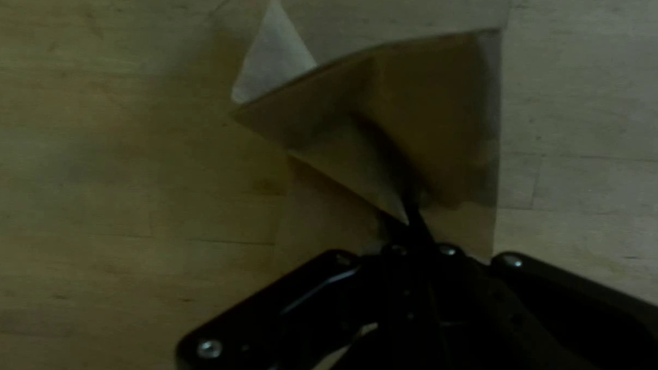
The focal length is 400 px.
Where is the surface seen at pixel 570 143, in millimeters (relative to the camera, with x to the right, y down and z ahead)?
(97, -17, 163)

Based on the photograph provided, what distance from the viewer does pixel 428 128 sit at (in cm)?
14.8

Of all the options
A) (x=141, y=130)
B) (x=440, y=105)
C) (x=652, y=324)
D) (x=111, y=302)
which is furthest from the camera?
(x=111, y=302)

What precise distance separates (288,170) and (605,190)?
0.432 ft

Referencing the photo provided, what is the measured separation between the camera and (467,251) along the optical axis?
175 millimetres

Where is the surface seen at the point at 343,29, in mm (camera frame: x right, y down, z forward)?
(6, -60, 155)

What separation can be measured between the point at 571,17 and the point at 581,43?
1.0cm

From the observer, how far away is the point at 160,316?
0.188 m

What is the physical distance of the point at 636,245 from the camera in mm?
172

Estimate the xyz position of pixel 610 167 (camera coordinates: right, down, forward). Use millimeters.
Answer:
(115, -7, 164)

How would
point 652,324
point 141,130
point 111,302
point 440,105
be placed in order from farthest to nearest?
point 111,302
point 141,130
point 440,105
point 652,324

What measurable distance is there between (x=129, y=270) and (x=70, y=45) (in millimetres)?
98

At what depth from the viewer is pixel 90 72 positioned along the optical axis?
16.1 centimetres

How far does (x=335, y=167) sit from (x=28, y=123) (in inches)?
5.17

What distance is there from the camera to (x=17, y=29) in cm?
15.8

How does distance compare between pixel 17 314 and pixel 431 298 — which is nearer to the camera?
pixel 431 298

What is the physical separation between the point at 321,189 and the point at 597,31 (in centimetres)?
12.1

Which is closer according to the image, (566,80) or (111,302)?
(566,80)

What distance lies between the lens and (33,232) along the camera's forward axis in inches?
7.05

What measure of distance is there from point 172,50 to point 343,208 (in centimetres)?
9.4

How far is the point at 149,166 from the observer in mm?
170

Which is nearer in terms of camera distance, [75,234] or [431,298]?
[431,298]

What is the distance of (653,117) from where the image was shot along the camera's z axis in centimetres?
15.9
